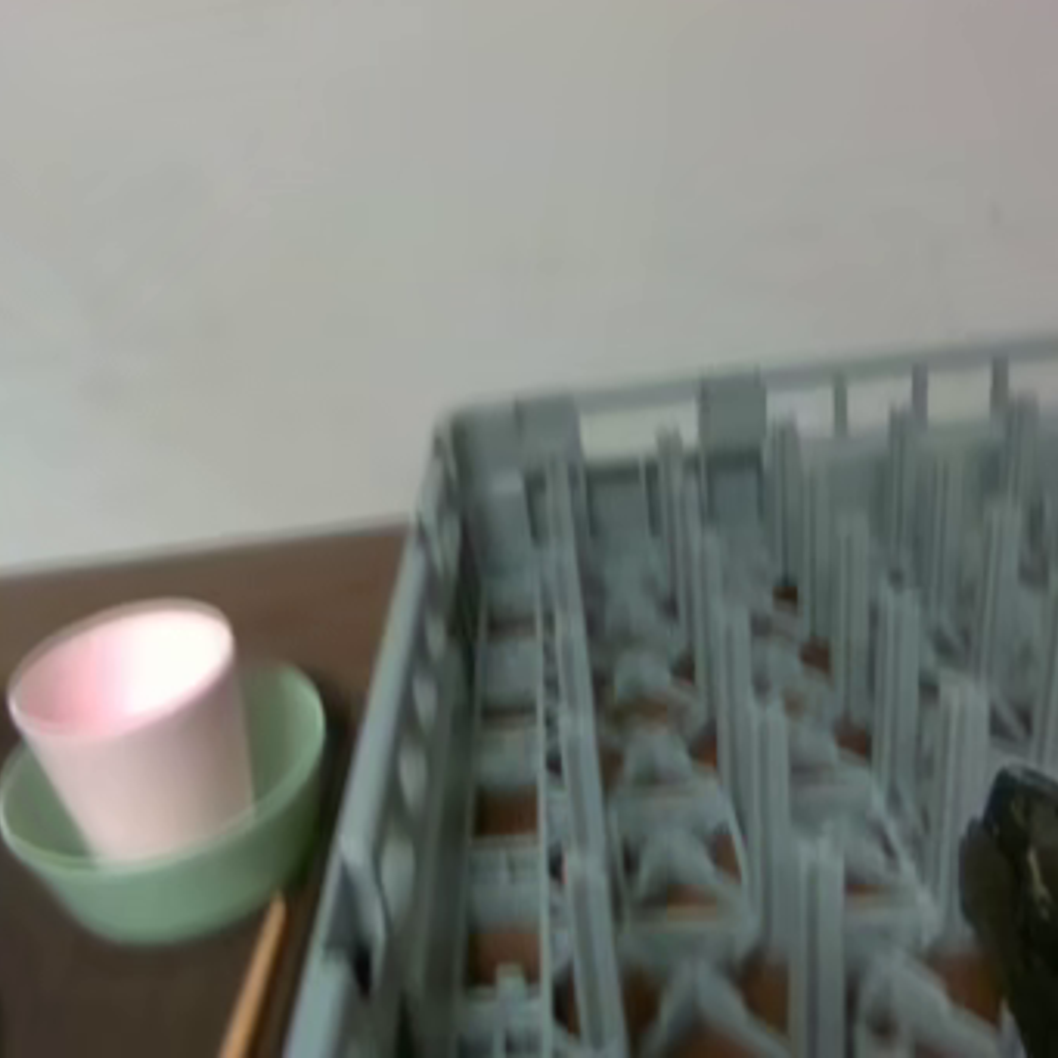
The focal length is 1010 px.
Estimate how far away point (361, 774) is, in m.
0.261
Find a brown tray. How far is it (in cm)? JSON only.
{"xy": [85, 997], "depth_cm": 33.1}
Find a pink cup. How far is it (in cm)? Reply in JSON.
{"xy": [128, 780], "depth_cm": 32.0}
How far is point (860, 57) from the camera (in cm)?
54.1
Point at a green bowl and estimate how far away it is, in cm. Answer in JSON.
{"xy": [175, 898], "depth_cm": 32.5}
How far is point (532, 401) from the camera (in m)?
0.526
